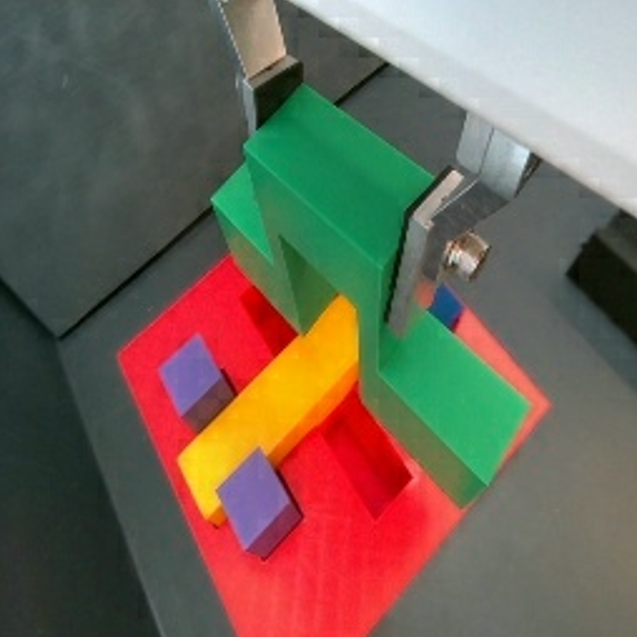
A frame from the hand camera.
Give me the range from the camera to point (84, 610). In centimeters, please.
Roughly 25.0 centimeters
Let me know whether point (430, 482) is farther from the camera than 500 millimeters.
Nope
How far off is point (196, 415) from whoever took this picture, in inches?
Roughly 9.5 inches
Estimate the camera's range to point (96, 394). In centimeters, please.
Roughly 35.7 centimeters
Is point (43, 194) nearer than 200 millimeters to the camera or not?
Nope
